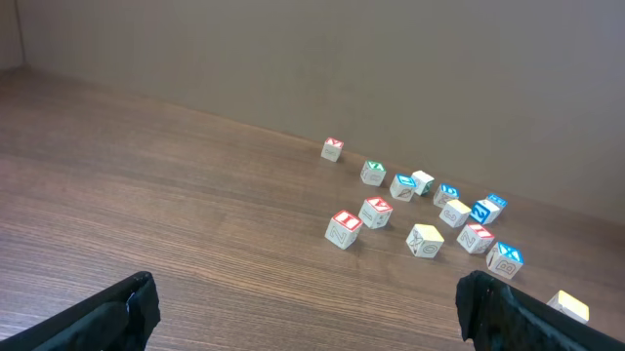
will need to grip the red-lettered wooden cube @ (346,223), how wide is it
Approximately 34mm
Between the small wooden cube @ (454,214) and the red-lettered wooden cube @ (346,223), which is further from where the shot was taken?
The small wooden cube
